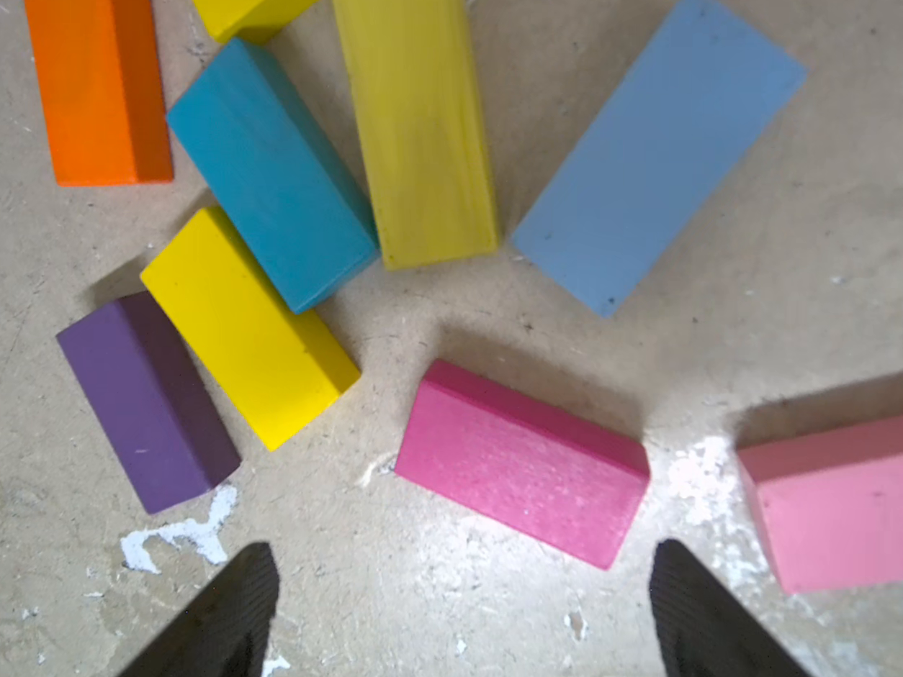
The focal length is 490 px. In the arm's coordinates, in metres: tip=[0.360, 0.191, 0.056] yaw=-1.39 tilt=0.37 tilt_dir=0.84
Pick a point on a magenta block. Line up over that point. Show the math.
Magenta block: pixel (518, 462)
Where the gripper would land: (489, 482)
Gap right in the picture ≈ 0.007 m
Gap up in the picture ≈ 0.006 m
Picture right, in the arm's axes = (cos(yaw), sin(yaw)) = (cos(-1.39), sin(-1.39)) = (0.180, -0.984)
Picture up, in the arm's axes = (-sin(yaw), cos(yaw)) = (0.984, 0.180)
Move = gap right · picture right + gap up · picture up = 0.007 · (0.180, -0.984) + 0.006 · (0.984, 0.180) = (0.007, -0.006) m
Target = tip + move = (0.360, 0.191) + (0.007, -0.006) = (0.367, 0.185) m
Distance to move = √(0.007² + (-0.006)²) = 0.009 m
Lined up before the move (within 0.02 m)? 0.009 < 0.02, so yes
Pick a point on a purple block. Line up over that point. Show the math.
Purple block: pixel (143, 403)
Where the gripper would land: (489, 482)
Gap right in the picture ≈ -0.105 m
Gap up in the picture ≈ 0.010 m
Picture right, in the arm's axes = (cos(yaw), sin(yaw)) = (cos(-1.39), sin(-1.39)) = (0.180, -0.984)
Picture up, in the arm's axes = (-sin(yaw), cos(yaw)) = (0.984, 0.180)
Move = gap right · picture right + gap up · picture up = -0.105 · (0.180, -0.984) + 0.010 · (0.984, 0.180) = (-0.009, 0.105) m
Target = tip + move = (0.360, 0.191) + (-0.009, 0.105) = (0.351, 0.296) m
Distance to move = √((-0.009)² + 0.105²) = 0.105 m
Lined up before the move (within 0.02 m)? 0.105 ≥ 0.02, so no
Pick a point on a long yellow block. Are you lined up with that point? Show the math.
Long yellow block: pixel (407, 65)
Where the gripper would land: (489, 482)
Gap right in the picture ≈ -0.020 m
Gap up in the picture ≈ 0.095 m
Picture right, in the arm's axes = (cos(yaw), sin(yaw)) = (cos(-1.39), sin(-1.39)) = (0.180, -0.984)
Picture up, in the arm's axes = (-sin(yaw), cos(yaw)) = (0.984, 0.180)
Move = gap right · picture right + gap up · picture up = -0.020 · (0.180, -0.984) + 0.095 · (0.984, 0.180) = (0.090, 0.037) m
Target = tip + move = (0.360, 0.191) + (0.090, 0.037) = (0.450, 0.228) m
Distance to move = √(0.090² + 0.037²) = 0.097 m
Lined up (within 0.02 m)? 0.097 ≥ 0.02, so no
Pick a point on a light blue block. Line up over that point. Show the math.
Light blue block: pixel (659, 155)
Where the gripper would land: (489, 482)
Gap right in the picture ≈ 0.036 m
Gap up in the picture ≈ 0.075 m
Picture right, in the arm's axes = (cos(yaw), sin(yaw)) = (cos(-1.39), sin(-1.39)) = (0.180, -0.984)
Picture up, in the arm's axes = (-sin(yaw), cos(yaw)) = (0.984, 0.180)
Move = gap right · picture right + gap up · picture up = 0.036 · (0.180, -0.984) + 0.075 · (0.984, 0.180) = (0.080, -0.022) m
Target = tip + move = (0.360, 0.191) + (0.080, -0.022) = (0.440, 0.169) m
Distance to move = √(0.080² + (-0.022)²) = 0.083 m
Lined up before the move (within 0.02 m)? 0.083 ≥ 0.02, so no
